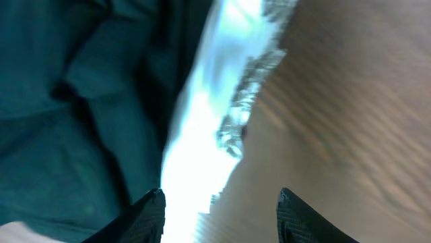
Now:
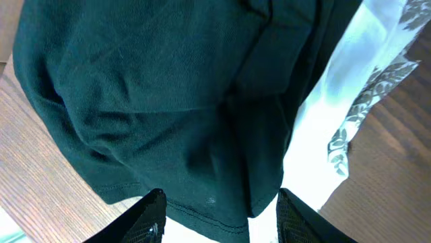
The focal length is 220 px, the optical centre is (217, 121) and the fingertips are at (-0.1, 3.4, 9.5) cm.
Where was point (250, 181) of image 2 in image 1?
[127, 182]
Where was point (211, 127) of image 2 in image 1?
[64, 134]
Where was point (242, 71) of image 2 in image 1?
[72, 67]
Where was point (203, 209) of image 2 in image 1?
[83, 221]
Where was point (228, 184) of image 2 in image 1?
[102, 188]
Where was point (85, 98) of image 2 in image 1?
out of view
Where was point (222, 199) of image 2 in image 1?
[101, 207]
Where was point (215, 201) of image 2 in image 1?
[93, 210]
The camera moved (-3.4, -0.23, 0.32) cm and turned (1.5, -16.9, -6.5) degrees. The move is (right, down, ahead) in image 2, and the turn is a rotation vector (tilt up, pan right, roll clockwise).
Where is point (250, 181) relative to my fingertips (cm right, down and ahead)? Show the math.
Match in image 1: (127, 182)
Lens distortion: small
Corrected for the turn = (127, 182) rotated by (-1.5, 16.9, 6.5) degrees = (190, 177)
Shift in x = 190 - 250 = -60 px
Pixels from centre = 190 - 217 = -27 px
Depth = (focal length * move right - pixels from centre * move ahead) / shift = (220 * (-3.4) - (-27) * 0.32) / (-60) = (-748 - (-8.64)) / (-60) = -739.36 / (-60) = 12.3 cm
Right of the camera = (x - centre x) * depth / focal length = (250 - 217) * 12.3 / 220 = 1.8 cm
Down from the camera = (y - centre y) * depth / focal length = (181 - 121) * 12.3 / 220 = 3.4 cm
Offset = (right, down, depth) - fingertips = (1.8, 3.4, 12.3) - (-0.1, 3.4, 9.5) = (1.9, 0.0, 2.8) cm
Between the fingers? no
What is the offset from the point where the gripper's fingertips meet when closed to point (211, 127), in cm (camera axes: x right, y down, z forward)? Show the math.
Match in image 1: (64, 134)
Lens distortion: small
Corrected for the turn = (64, 134) rotated by (-1.5, 16.9, 6.5) degrees = (145, 126)
Shift in x = 145 - 211 = -66 px
Pixels from centre = 145 - 217 = -72 px
Depth = (focal length * move right - pixels from centre * move ahead) / shift = (220 * (-3.4) - (-72) * 0.32) / (-66) = (-748 - (-23.04)) / (-66) = -724.96 / (-66) = 11.0 cm
Right of the camera = (x - centre x) * depth / focal length = (211 - 217) * 11.0 / 220 = -0.3 cm
Down from the camera = (y - centre y) * depth / focal length = (127 - 121) * 11.0 / 220 = 0.3 cm
Offset = (right, down, depth) - fingertips = (-0.3, 0.3, 11.0) - (-0.1, 3.4, 9.5) = (-0.2, -3.1, 1.5) cm
Between the fingers? no
